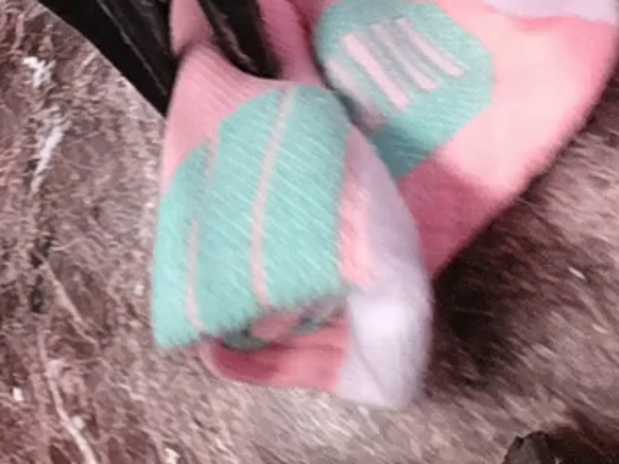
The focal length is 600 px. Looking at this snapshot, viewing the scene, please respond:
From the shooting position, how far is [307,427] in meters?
0.129

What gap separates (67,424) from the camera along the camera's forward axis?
164 millimetres

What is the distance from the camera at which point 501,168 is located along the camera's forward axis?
10.8 centimetres

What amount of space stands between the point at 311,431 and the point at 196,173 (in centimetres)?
6.1

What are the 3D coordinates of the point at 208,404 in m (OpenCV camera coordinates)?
(-0.024, 0.042, 0.142)

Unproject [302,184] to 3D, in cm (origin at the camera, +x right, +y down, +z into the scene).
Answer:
(-0.1, -0.7, 9.3)

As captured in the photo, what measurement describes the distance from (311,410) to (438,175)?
57mm

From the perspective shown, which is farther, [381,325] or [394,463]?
[394,463]

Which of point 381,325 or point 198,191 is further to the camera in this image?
point 198,191

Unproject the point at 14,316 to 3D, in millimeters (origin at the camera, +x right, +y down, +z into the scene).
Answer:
(-101, 31, 191)

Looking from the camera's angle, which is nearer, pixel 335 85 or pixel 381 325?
pixel 381 325

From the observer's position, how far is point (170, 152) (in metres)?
0.117

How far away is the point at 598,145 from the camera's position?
11.3 centimetres

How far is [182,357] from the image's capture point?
15.1cm

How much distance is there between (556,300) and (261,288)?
5.9cm

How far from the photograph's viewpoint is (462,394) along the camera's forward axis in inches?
4.50

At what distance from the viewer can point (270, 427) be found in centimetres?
13.3

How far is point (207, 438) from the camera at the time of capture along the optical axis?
140mm

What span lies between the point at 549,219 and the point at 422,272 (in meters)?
0.044

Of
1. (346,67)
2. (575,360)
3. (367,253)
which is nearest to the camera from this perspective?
(367,253)

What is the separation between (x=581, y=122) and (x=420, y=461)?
2.98 inches

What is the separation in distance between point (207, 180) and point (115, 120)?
0.101 m

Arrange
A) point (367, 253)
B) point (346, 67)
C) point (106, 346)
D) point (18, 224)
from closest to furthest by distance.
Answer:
point (367, 253), point (346, 67), point (106, 346), point (18, 224)
